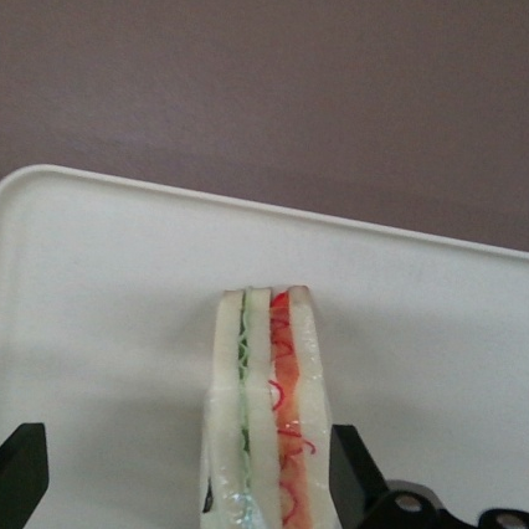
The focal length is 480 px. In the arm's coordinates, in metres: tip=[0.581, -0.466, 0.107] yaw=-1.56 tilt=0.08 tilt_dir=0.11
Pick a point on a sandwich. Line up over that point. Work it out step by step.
Sandwich: pixel (266, 432)
Going straight down, the gripper lands at: (206, 357)
Offset right in the picture ≈ 0.027 m
Offset up in the picture ≈ -0.011 m
Picture right, in the arm's axes = (cos(yaw), sin(yaw)) = (cos(-1.56), sin(-1.56)) = (0.011, -1.000)
Picture up, in the arm's axes = (-sin(yaw), cos(yaw)) = (1.000, 0.011)
Move = offset right * picture right + offset up * picture up = 0.027 * (0.011, -1.000) + (-0.011) * (1.000, 0.011) = (-0.011, -0.027) m
Goal = tip + move = (0.581, -0.466) + (-0.011, -0.027) = (0.570, -0.493) m
Length of the move = sqrt((-0.011)^2 + (-0.027)^2) = 0.029 m
Lined up before the move (within 0.02 m)? 0.029 >= 0.02, so no
